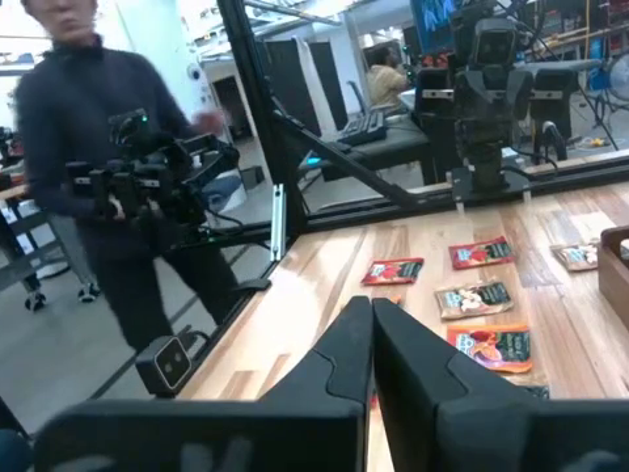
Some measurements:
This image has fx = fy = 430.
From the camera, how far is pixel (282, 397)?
Around 5.9 cm.
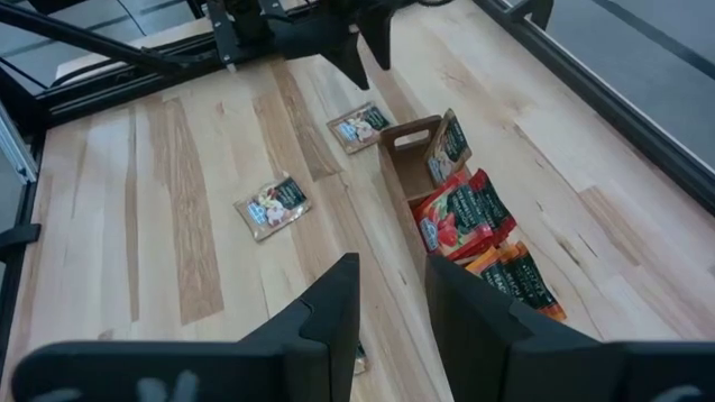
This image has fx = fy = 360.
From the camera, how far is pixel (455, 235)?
Around 32.7 cm.
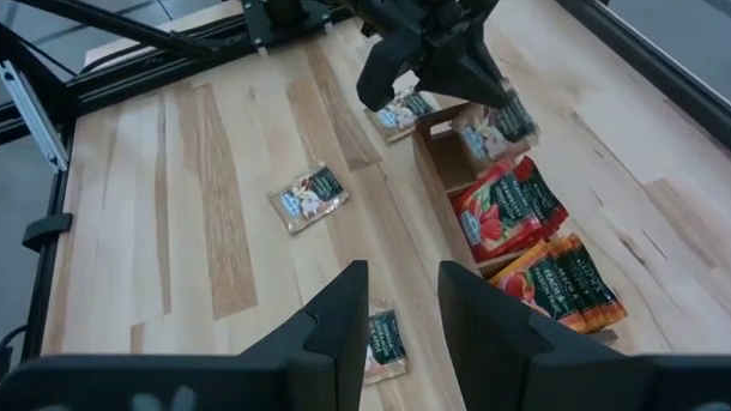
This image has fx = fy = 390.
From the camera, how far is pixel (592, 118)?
Around 42.9 cm.
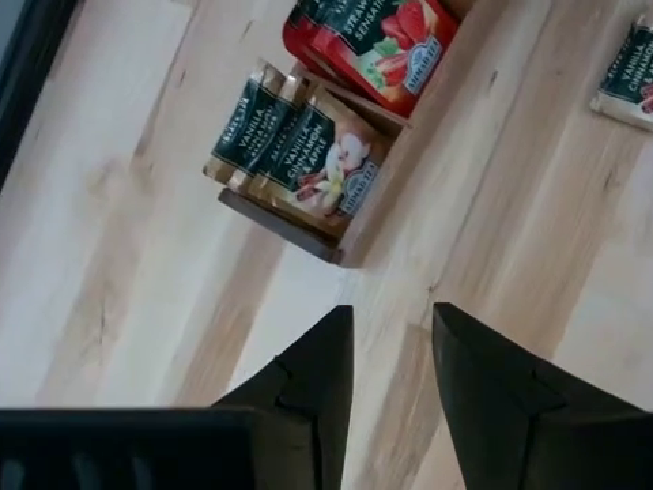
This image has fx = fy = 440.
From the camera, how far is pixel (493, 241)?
Around 25.7 cm.
